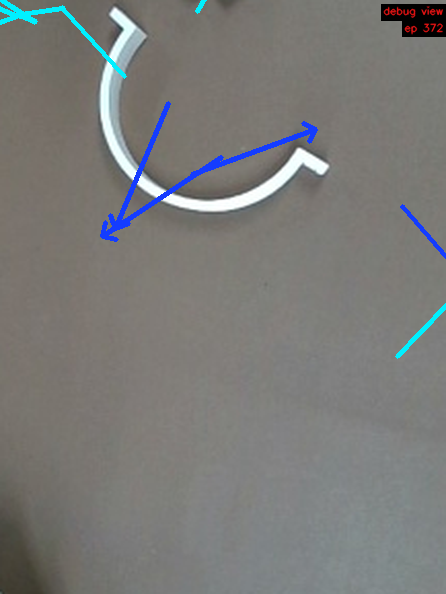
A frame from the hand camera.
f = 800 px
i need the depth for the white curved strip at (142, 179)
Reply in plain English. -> The z-distance from the camera to the white curved strip at (142, 179) is 57.8 centimetres.
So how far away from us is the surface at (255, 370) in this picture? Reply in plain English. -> Looking through the camera, the surface at (255, 370) is about 59.3 centimetres away.
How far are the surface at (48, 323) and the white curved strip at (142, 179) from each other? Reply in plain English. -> A straight line from the surface at (48, 323) to the white curved strip at (142, 179) would be 13.3 centimetres long.
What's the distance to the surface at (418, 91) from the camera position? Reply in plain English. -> The surface at (418, 91) appears at a camera distance of 55.9 centimetres.
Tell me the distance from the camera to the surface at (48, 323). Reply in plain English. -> The z-distance from the camera to the surface at (48, 323) is 60.9 centimetres.
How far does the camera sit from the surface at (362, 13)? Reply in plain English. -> Measured from the camera, the surface at (362, 13) is 55.9 centimetres away.
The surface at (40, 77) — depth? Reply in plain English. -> The photo places the surface at (40, 77) at a depth of 59.1 centimetres.
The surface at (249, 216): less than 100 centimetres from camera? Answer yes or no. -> Yes.
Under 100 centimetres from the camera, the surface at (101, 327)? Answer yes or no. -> Yes.
